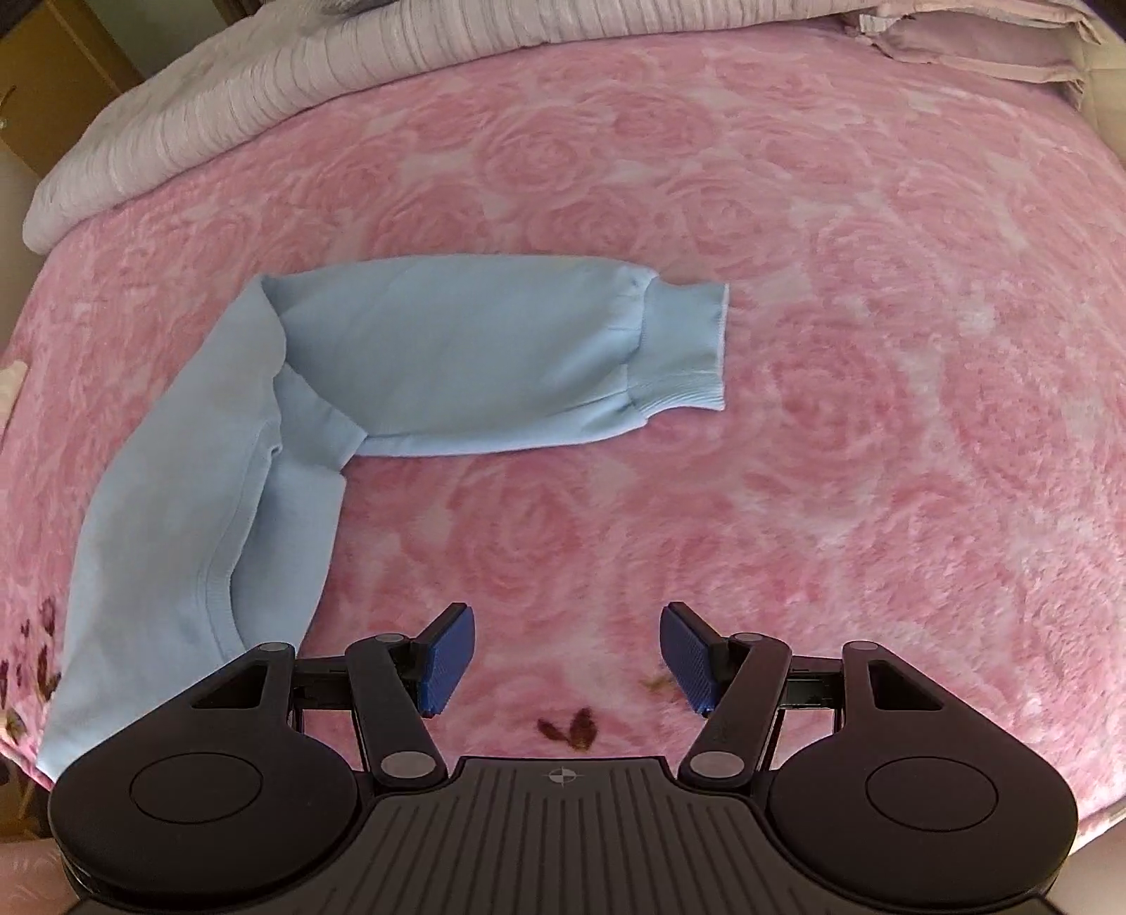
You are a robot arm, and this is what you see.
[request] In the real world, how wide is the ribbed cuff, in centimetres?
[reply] 4.9 centimeters.
